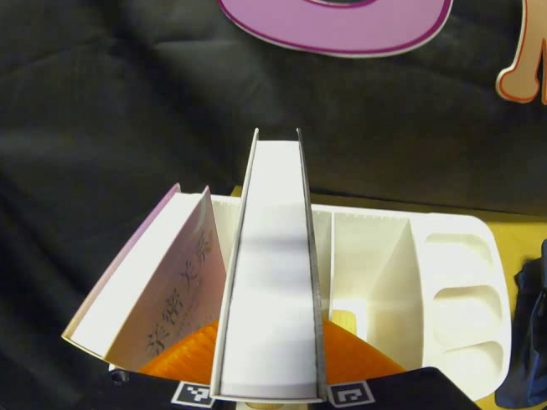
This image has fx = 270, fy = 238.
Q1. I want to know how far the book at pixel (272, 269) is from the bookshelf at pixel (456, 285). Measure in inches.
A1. They're about 7.9 inches apart.

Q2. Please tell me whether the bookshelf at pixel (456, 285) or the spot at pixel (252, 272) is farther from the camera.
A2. The bookshelf at pixel (456, 285), it's more distant.

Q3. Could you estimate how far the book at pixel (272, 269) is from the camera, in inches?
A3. The book at pixel (272, 269) sits about 4.6 inches away.

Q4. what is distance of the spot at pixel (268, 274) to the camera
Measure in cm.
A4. It's roughly 11.5 centimetres from the lens.

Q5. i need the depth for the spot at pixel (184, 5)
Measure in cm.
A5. Maybe 23.6 centimetres.

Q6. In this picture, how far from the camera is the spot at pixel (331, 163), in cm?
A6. That's 42.2 centimetres.

